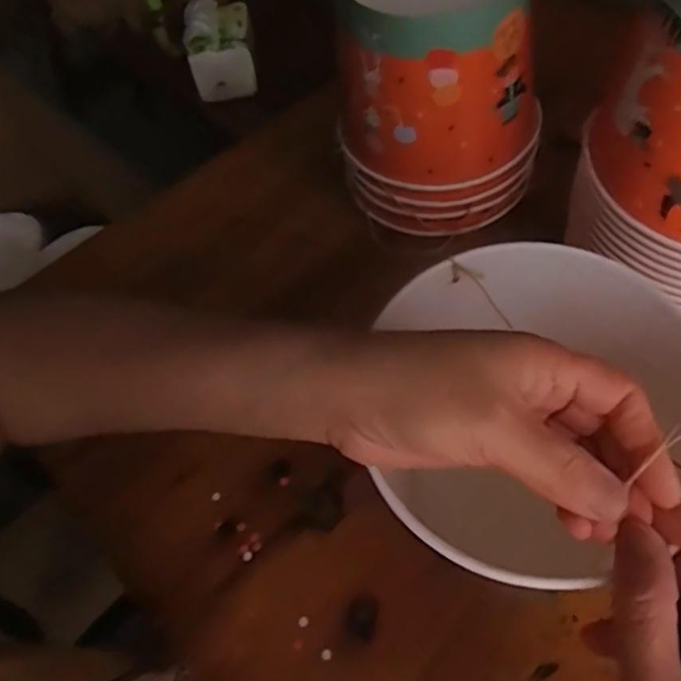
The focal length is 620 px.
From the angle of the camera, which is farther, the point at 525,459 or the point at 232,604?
the point at 232,604

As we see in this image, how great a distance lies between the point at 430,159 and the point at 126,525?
315mm

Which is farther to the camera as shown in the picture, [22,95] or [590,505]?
[22,95]

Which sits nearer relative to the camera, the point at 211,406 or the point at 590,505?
the point at 590,505

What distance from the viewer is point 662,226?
335 millimetres

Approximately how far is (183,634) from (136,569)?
0.051 meters

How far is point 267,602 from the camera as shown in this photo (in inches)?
15.25

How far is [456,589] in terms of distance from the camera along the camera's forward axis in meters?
0.367

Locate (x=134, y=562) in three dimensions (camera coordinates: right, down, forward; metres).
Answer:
(-0.122, 0.131, 0.416)

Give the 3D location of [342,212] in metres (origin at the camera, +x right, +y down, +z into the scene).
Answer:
(0.003, -0.111, 0.522)

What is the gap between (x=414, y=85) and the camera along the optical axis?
15.05 inches

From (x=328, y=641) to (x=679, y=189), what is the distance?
0.314 metres

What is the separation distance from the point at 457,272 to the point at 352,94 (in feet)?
0.578

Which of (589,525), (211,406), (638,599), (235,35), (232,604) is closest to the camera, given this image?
(638,599)

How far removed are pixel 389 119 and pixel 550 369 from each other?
9.86 inches

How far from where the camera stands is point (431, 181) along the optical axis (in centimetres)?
44.5

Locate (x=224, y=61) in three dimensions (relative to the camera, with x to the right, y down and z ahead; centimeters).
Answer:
(-16.7, -40.6, 87.3)

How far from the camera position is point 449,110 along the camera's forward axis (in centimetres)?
39.6

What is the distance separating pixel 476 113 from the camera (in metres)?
0.402

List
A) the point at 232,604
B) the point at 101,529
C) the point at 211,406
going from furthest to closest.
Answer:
the point at 101,529
the point at 232,604
the point at 211,406

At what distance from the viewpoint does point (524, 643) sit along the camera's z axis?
0.351 meters

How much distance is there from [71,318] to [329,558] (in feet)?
0.662

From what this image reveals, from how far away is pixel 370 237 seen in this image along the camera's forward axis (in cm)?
50.2
